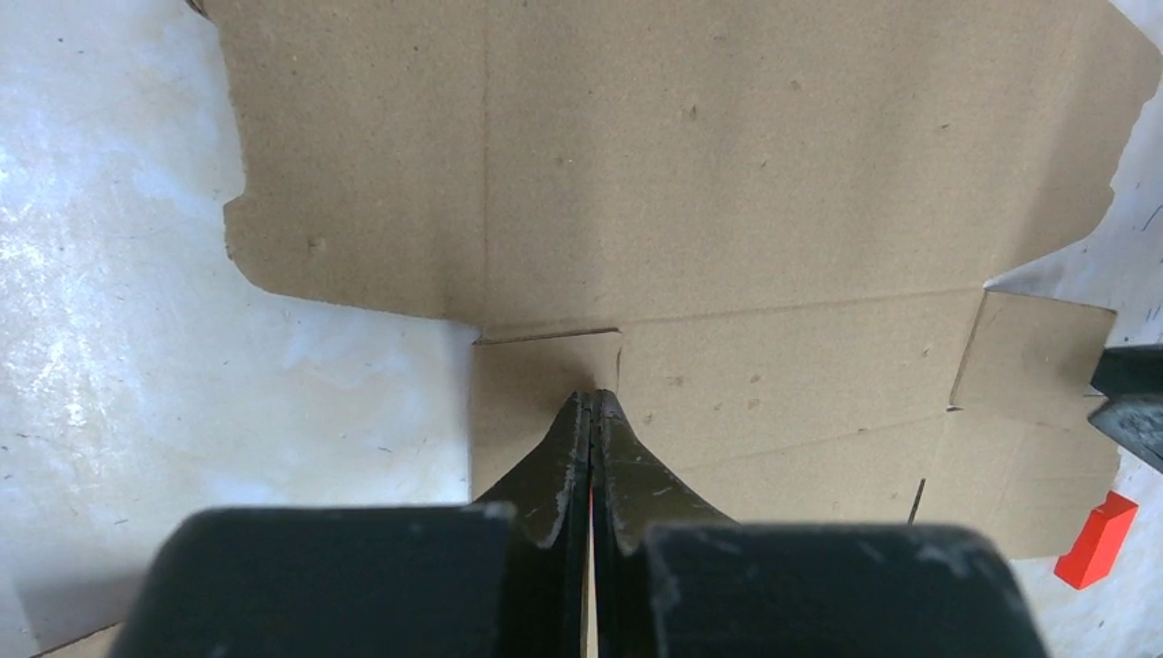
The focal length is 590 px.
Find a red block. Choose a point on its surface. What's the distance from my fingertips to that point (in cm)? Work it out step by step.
Where the fingertips would meet: pixel (591, 406), depth ≈ 14.9 cm
Red block: pixel (1084, 565), depth ≈ 30.6 cm
Ahead = object depth − fingertip depth = 30.6 − 14.9 = 15.7 cm
Right of the fingertips ≈ 25.8 cm
Down from the fingertips ≈ 10.4 cm
Total distance = √(ahead² + right² + down²) = √(15.7² + 25.8² + 10.4²) = 31.9 cm
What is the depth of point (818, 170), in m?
0.153
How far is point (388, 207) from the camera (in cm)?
11.7
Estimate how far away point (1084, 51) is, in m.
0.173
